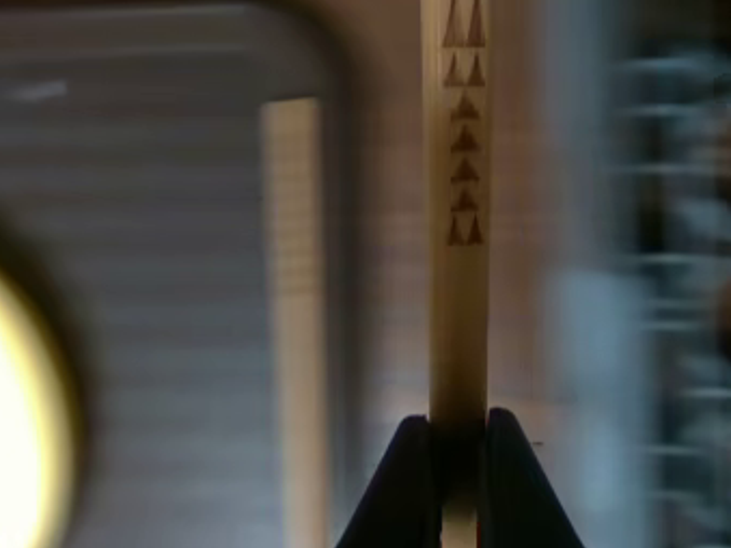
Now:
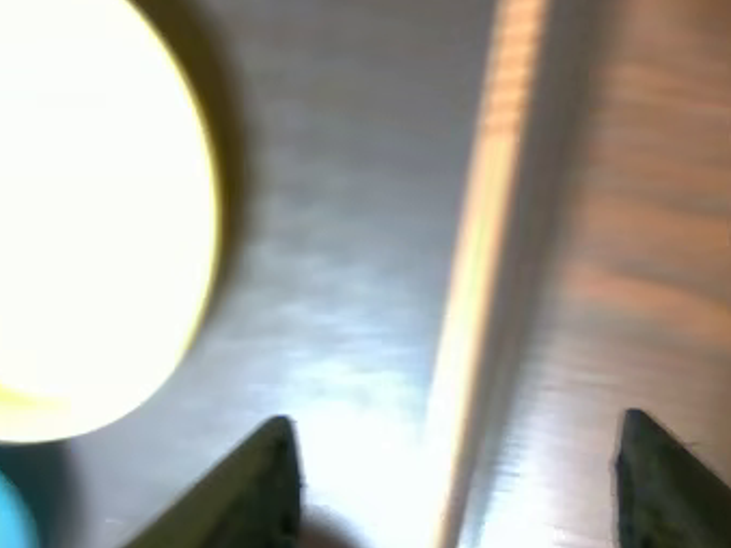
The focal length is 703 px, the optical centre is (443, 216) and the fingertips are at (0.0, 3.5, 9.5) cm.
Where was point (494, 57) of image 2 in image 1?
[275, 229]
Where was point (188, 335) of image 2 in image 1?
[52, 534]
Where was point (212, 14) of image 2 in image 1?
[36, 241]
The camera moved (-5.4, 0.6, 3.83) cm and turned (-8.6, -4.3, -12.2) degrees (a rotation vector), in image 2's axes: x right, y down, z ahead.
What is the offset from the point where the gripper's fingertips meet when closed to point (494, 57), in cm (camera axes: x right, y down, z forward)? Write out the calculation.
Match in image 1: (275, 229)
Lens distortion: small
Without the rotation = (275, 229) rotated by (8.6, 4.3, 12.2) degrees = (340, 94)
Disparity in x = 340 − 494 = -154 px
Pixels from centre = 340 − 443 = -103 px
Depth = (focal length × move right − pixels from centre × move ahead) ÷ disparity = (703 × (-5.4) − (-103) × 3.83) ÷ (-154) = (-3796.2 − (-394.49)) ÷ (-154) = -3401.71 ÷ (-154) = 22.1 cm
Right of the camera = (x − centre x) × depth ÷ focal length = (494 − 443) × 22.1 ÷ 703 = 1.6 cm
Down from the camera = (y − centre y) × depth ÷ focal length = (57 − 216) × 22.1 ÷ 703 = -5.0 cm
Offset = (right, down, depth) − fingertips = (1.6, -5.0, 22.1) − (0.0, 3.5, 9.5) = (1.6, -8.5, 12.6) cm
Is that point where the fingertips would close? no
